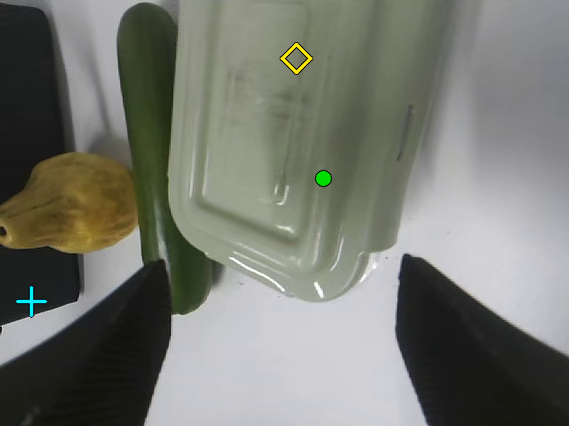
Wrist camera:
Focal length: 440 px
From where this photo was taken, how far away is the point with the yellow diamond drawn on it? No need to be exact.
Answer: about 0.15 m
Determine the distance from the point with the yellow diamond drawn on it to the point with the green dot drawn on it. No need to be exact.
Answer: about 0.04 m
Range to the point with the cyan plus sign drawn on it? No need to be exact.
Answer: about 0.34 m
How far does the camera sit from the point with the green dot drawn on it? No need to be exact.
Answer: about 0.15 m
